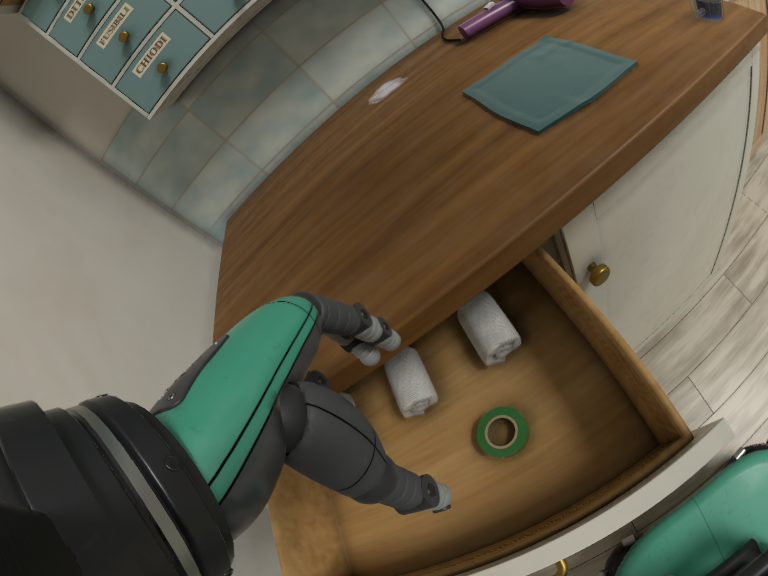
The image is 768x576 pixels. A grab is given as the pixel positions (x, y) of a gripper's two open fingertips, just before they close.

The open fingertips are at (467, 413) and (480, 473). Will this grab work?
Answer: No

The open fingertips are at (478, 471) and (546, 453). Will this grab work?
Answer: No

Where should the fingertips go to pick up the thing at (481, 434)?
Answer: [[492, 464], [516, 400]]

